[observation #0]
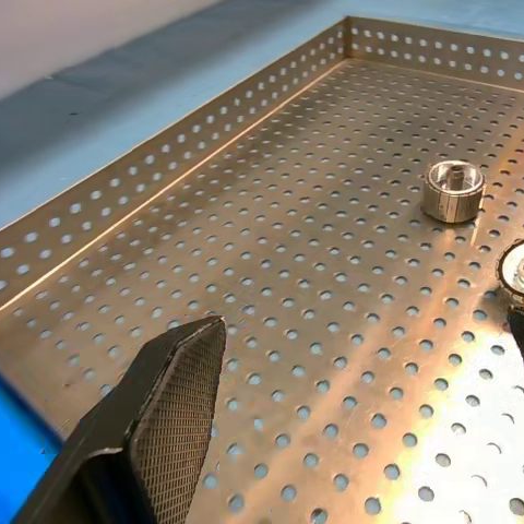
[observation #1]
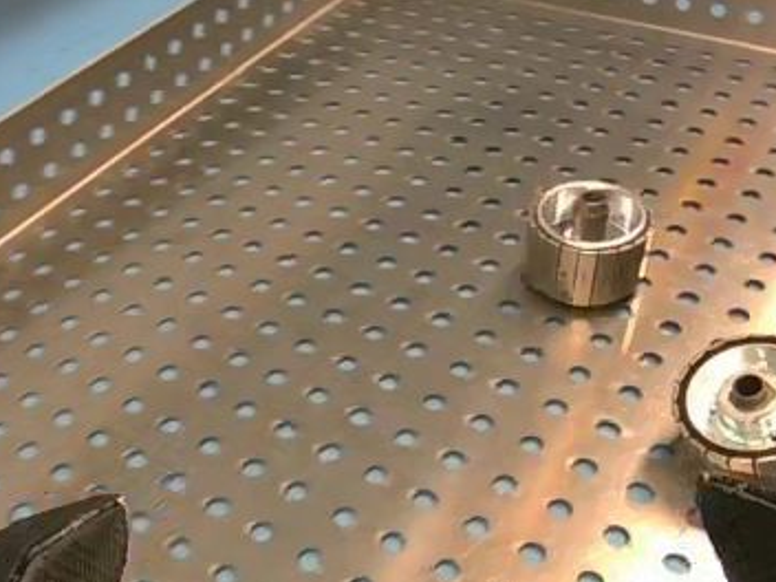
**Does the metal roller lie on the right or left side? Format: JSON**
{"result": "right"}

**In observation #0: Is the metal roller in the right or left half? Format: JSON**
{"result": "right"}

